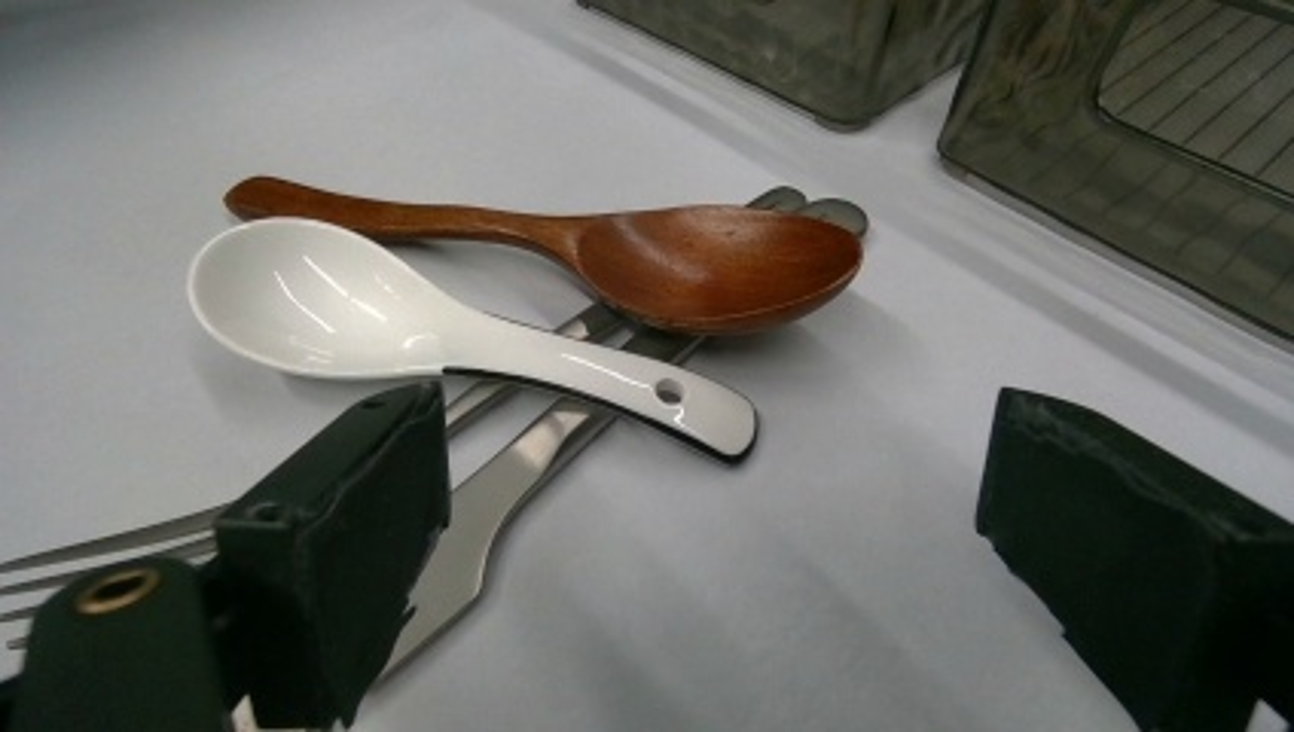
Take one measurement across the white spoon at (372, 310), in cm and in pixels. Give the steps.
Real size ≈ 12.1 cm
Endpoints: (189, 274), (707, 378)
Size in pixels = √((707 − 189)² + (378 − 274)²) = 528 px
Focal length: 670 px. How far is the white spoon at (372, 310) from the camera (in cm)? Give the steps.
Distance from the camera = focal length × real size ÷ size in pixels = 670 × 12.1 ÷ 528 = 15.4 cm
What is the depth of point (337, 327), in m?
0.15
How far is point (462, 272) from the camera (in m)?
0.18
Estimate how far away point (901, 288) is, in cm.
17.2
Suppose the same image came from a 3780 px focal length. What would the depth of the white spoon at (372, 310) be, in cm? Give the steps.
Distance from the camera = focal length × real size ÷ size in pixels = 3780 × 12.1 ÷ 528 = 86.6 cm
